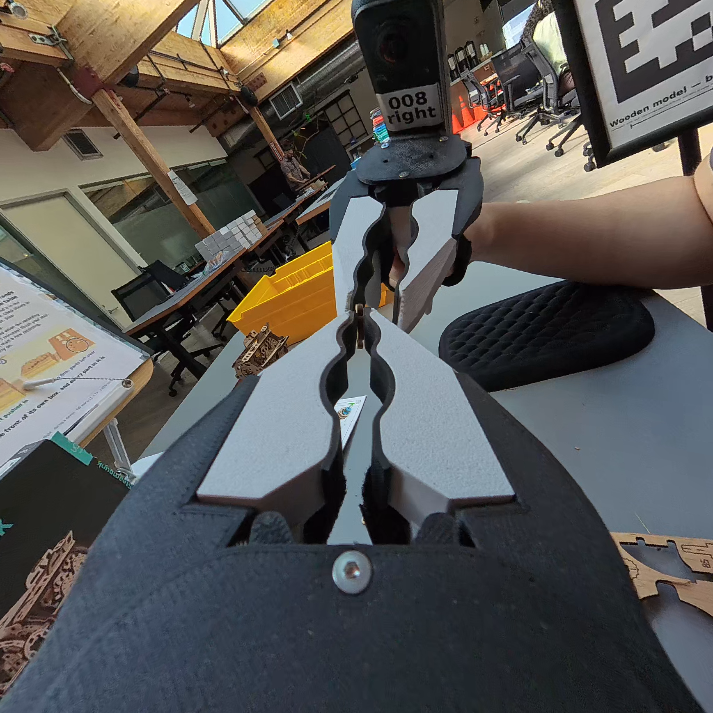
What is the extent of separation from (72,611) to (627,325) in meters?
0.35

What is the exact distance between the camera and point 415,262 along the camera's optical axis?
16.9cm

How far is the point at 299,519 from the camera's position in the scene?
75 mm

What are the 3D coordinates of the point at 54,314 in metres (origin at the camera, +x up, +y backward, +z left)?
(0.057, -0.435, 0.391)

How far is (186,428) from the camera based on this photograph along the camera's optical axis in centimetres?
58.8

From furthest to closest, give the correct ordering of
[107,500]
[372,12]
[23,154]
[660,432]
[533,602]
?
[23,154]
[107,500]
[660,432]
[372,12]
[533,602]

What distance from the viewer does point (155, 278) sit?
10.650 feet

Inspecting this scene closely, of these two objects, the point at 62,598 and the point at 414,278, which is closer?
the point at 414,278

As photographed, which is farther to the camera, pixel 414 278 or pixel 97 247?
pixel 97 247

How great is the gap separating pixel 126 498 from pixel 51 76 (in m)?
5.84

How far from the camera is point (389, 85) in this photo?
0.19 meters

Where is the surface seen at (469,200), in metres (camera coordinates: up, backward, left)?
(0.090, -0.182, -0.064)

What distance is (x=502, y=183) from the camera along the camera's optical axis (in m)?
3.11

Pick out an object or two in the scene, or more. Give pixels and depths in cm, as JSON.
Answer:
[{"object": "part-built wooden model", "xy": [261, 351], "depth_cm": 49.8}, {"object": "grey table", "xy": [608, 438], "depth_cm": 22.7}]

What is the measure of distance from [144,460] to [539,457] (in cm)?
64.2

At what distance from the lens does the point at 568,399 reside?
264 mm

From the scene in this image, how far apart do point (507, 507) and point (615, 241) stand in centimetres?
31.0

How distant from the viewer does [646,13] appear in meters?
0.45
